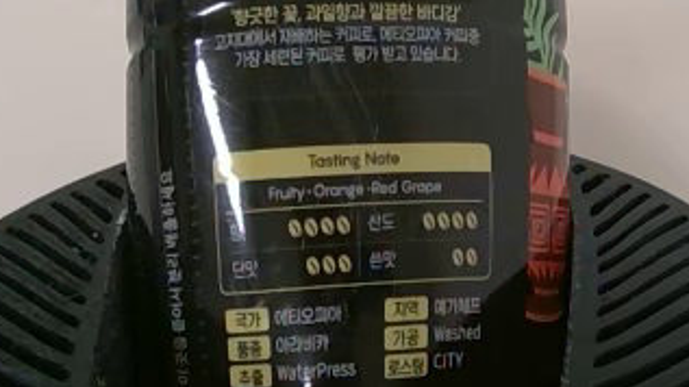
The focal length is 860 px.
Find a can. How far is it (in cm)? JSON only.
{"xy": [348, 70], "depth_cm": 9.6}
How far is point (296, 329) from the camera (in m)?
0.09
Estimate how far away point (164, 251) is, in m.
0.10
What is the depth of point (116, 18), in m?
0.26
